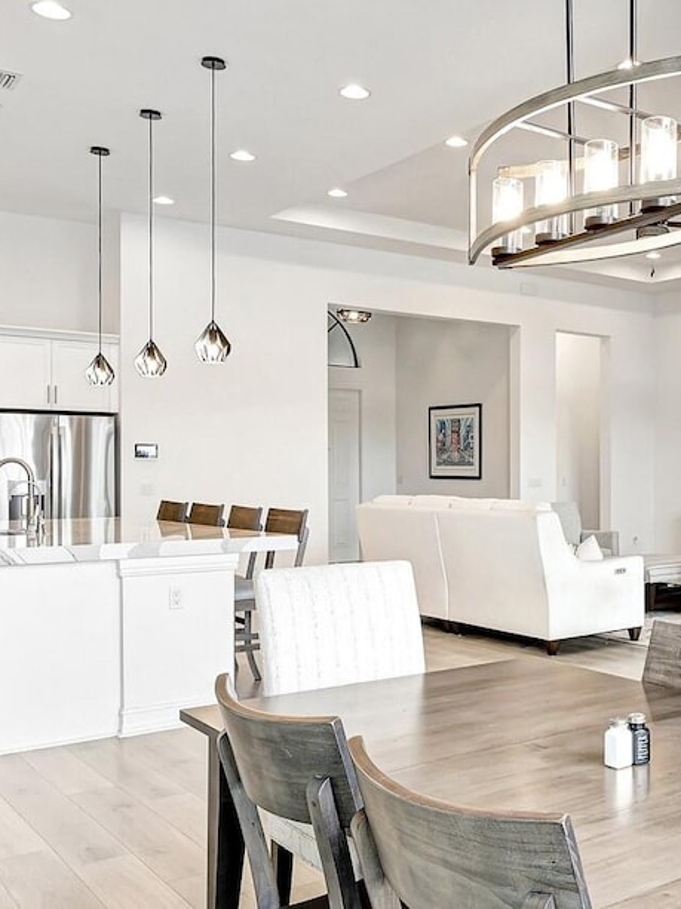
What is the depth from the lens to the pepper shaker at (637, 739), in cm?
168.5
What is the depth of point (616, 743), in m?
1.665
